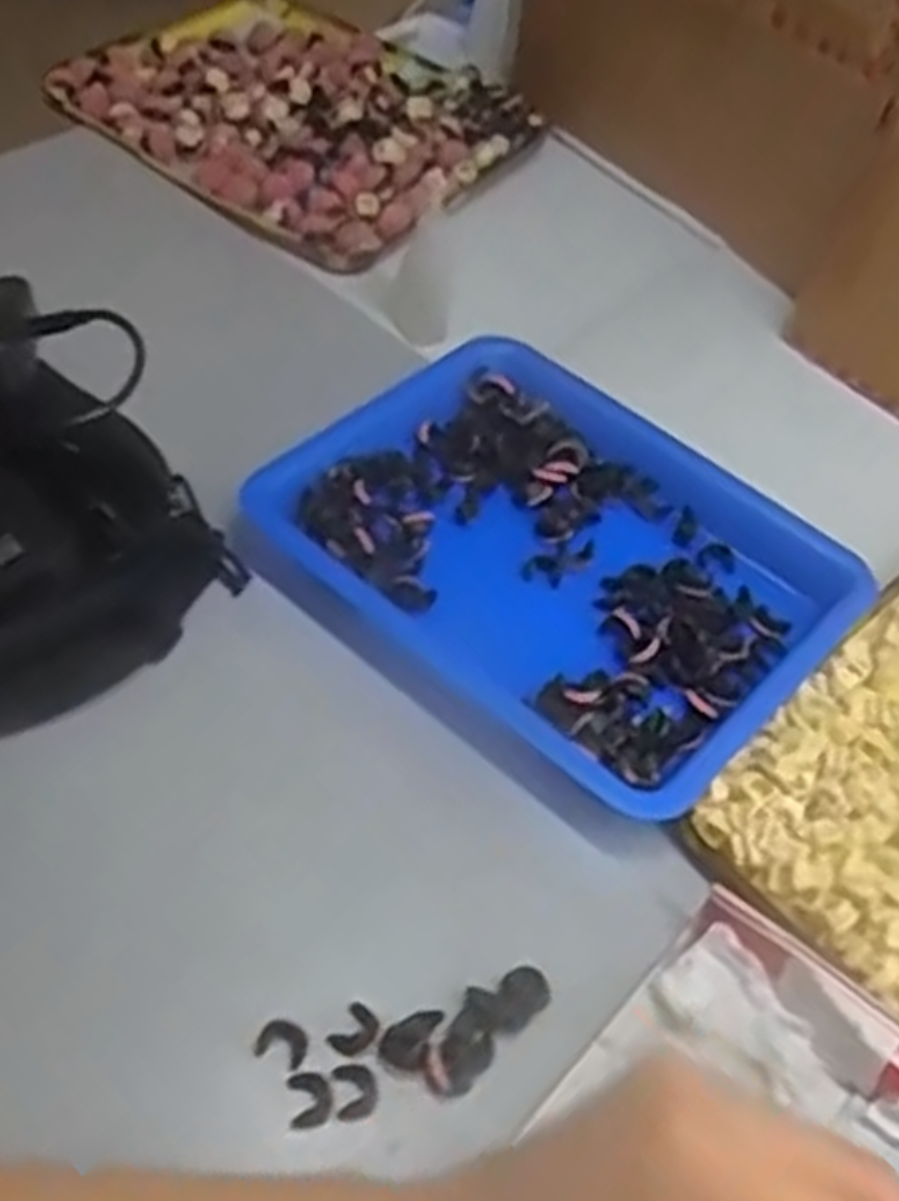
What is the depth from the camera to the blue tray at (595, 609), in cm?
52.6
